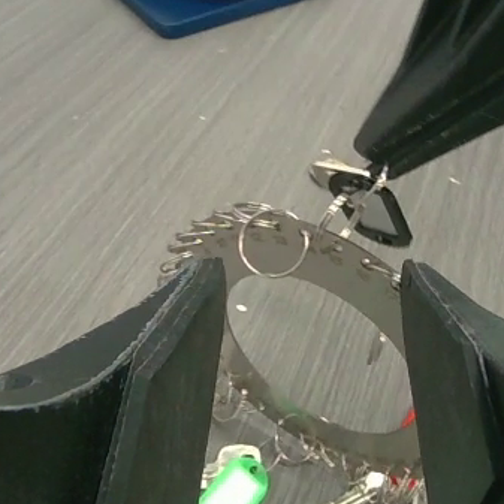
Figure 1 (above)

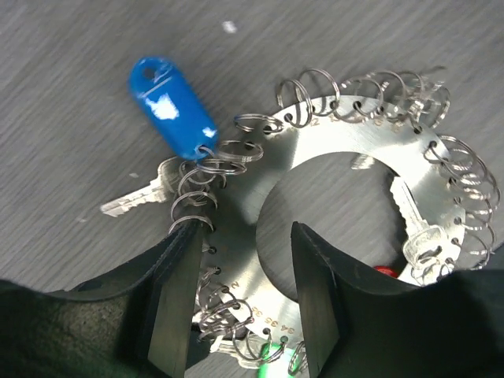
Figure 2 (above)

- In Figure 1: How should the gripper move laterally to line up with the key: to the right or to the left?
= right
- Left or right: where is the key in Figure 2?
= left
